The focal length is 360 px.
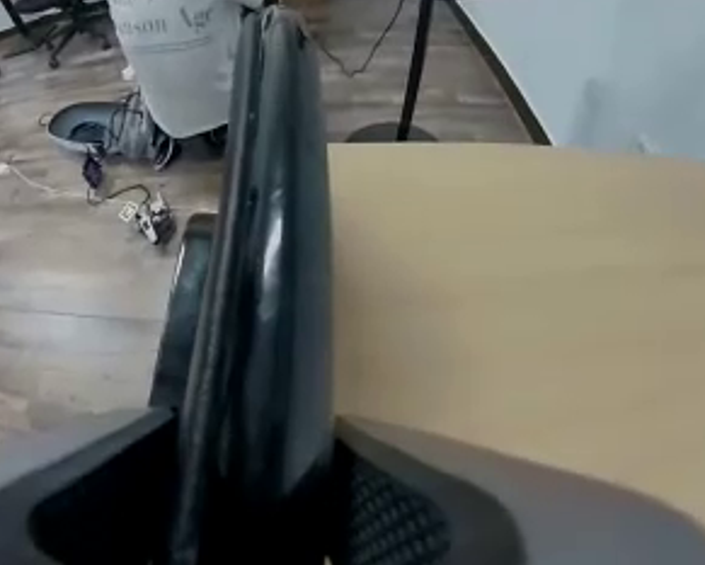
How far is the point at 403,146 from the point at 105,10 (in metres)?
3.05

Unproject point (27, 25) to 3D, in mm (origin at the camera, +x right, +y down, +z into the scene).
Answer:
(-2592, -2162, 1838)

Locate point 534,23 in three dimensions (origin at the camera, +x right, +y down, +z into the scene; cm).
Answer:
(82.1, -104.0, 132.6)

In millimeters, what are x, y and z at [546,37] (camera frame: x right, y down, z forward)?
(833, -940, 1287)

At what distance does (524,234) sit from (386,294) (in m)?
0.15

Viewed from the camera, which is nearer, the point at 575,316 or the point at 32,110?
the point at 575,316

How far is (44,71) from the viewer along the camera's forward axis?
1.65 meters

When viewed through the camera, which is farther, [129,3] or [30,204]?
[30,204]

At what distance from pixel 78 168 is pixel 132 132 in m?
0.38

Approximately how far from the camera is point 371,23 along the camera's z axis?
6.170 feet

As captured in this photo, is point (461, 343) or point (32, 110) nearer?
point (461, 343)

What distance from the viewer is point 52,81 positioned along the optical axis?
5.228ft

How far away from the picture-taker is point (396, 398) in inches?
11.09

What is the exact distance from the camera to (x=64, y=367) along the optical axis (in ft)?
3.10

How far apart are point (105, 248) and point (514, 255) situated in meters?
1.32

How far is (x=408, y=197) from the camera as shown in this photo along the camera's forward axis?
1.190ft

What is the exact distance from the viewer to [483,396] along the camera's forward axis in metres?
0.29

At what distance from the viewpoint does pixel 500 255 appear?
13.54 inches

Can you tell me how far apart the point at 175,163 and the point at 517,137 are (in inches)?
57.37

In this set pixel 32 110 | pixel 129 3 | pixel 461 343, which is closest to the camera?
pixel 461 343

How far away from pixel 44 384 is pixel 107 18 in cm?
260.4

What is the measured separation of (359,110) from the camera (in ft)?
4.99

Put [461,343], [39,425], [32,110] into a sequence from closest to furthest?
1. [461,343]
2. [39,425]
3. [32,110]
